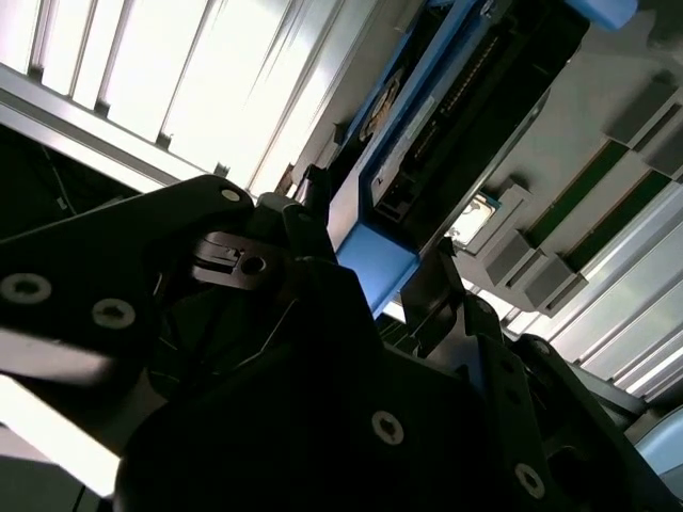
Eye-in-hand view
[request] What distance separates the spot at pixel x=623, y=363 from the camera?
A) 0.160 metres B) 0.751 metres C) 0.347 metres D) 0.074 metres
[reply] C
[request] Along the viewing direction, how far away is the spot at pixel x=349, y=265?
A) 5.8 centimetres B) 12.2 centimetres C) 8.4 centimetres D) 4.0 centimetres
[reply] B
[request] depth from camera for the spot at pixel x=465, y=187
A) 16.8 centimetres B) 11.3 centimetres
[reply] B
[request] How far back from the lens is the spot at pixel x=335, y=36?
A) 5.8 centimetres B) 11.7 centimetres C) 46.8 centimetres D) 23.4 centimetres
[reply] D
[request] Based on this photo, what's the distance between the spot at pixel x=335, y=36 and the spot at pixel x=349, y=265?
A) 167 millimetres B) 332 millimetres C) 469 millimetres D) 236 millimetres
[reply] A
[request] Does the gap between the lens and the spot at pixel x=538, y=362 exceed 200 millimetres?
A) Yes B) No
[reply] B
